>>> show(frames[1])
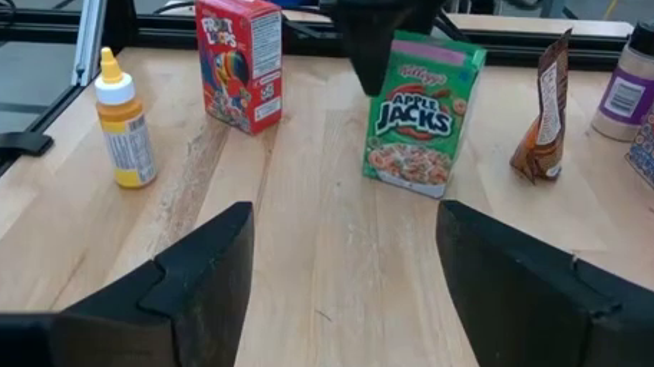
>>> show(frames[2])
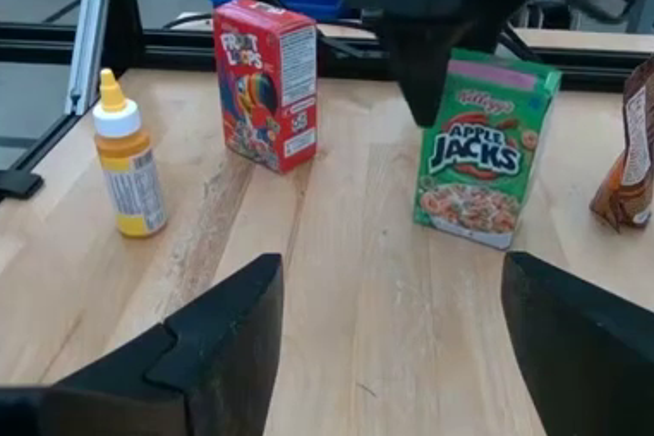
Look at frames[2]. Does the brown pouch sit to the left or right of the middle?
Right
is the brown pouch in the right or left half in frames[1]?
Right
